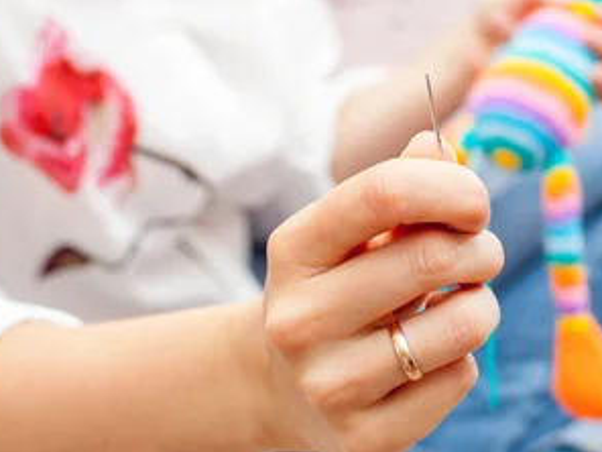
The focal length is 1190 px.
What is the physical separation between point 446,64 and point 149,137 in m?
0.16

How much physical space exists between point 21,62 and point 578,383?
0.32 metres

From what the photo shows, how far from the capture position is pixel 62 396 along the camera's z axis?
1.49ft

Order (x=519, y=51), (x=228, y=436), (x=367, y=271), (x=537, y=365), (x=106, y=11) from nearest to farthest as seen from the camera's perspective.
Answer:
1. (x=367, y=271)
2. (x=228, y=436)
3. (x=519, y=51)
4. (x=106, y=11)
5. (x=537, y=365)

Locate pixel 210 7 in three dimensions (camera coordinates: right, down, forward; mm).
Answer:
(-54, -130, 707)

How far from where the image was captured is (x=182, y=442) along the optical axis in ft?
1.48

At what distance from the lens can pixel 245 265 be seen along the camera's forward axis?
2.47 ft

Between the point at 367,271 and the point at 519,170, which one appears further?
the point at 519,170

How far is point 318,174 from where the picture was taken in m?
0.73

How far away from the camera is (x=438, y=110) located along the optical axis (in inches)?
19.9

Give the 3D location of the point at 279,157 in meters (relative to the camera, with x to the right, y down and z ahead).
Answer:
(-0.01, -0.04, 0.73)

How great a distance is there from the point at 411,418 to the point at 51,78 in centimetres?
31

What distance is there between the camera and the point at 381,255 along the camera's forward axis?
365mm

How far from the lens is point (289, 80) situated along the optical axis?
76 cm

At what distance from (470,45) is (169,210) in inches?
7.6

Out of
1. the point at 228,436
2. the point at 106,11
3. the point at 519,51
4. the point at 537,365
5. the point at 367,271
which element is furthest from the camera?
the point at 537,365

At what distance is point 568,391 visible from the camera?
57 cm

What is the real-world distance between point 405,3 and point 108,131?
1.70 ft

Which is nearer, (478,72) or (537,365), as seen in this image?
(478,72)

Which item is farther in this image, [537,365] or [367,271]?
[537,365]

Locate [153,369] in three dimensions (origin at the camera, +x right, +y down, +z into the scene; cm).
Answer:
(-6, 5, 45)

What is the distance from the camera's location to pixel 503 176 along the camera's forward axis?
58 centimetres

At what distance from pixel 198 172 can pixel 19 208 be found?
0.33ft
